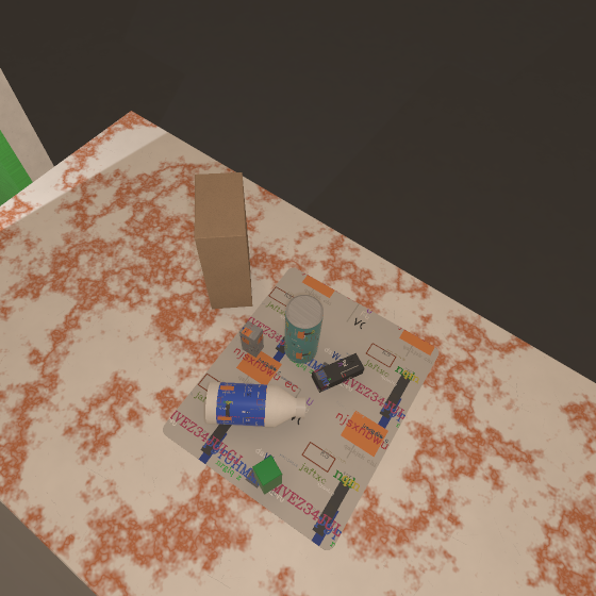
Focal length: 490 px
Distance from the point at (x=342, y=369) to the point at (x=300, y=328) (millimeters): 126
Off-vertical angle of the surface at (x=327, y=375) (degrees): 90
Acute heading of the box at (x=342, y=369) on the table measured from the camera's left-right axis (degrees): 25
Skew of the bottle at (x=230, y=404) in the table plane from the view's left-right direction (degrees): 3
